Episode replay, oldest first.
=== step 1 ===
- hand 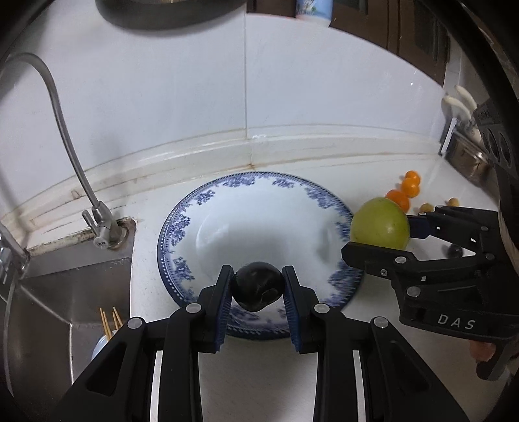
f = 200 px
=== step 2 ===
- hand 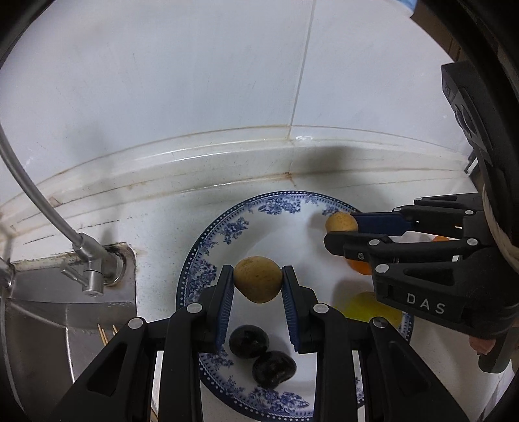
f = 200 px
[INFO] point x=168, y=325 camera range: 2.5 in
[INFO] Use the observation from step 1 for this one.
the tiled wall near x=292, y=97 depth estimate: 10.4 in
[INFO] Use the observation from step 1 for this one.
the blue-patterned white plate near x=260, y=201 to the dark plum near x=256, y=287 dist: 6.2 in
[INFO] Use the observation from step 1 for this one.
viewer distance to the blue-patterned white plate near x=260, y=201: 9.7 in
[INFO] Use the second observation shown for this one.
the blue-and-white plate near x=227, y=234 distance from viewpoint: 6.9 in
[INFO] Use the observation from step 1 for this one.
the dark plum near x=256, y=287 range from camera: 3.9 in
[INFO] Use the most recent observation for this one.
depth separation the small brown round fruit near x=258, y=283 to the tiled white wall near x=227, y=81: 1.6 in
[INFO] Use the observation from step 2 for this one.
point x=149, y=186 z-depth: 7.6 in
